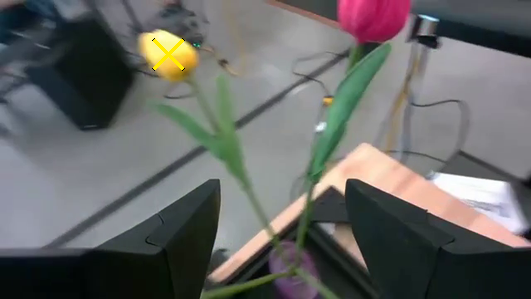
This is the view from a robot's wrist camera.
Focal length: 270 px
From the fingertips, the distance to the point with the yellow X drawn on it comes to 0.160 m.
